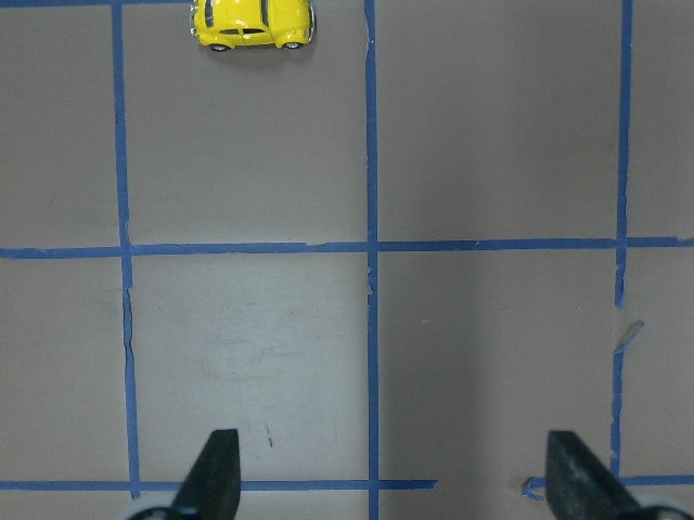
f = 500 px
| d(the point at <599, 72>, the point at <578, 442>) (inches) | 17.8 |
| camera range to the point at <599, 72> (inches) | 18.9 |
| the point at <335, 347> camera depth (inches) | 19.6 |
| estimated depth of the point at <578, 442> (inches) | 5.3 |
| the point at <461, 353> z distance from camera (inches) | 19.6 |
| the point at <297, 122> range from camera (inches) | 19.1 |
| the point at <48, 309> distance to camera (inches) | 19.6 |
